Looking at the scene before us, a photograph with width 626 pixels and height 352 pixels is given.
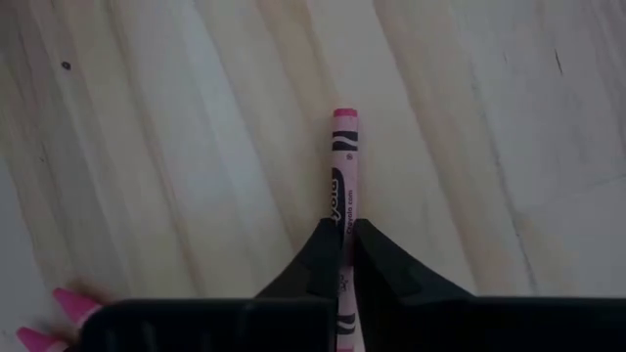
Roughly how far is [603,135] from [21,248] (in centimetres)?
20.7

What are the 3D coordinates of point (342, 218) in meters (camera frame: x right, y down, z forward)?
(0.009, 0.013, 0.103)

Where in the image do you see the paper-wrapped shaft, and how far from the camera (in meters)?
(342, 207), 0.103 meters

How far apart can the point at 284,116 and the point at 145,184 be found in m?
0.054

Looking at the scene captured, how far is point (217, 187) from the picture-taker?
0.110 meters

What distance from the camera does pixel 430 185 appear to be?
0.109 meters

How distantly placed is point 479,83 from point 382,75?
0.033 meters

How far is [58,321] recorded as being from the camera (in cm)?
11.1

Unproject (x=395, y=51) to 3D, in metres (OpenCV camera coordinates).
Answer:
(0.027, -0.043, 0.108)

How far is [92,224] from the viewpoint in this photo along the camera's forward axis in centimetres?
11.0

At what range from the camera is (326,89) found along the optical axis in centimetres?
10.9

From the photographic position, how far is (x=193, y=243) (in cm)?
11.0

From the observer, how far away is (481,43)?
10.8 cm

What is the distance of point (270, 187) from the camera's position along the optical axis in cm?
11.0

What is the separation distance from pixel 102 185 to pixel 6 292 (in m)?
0.051
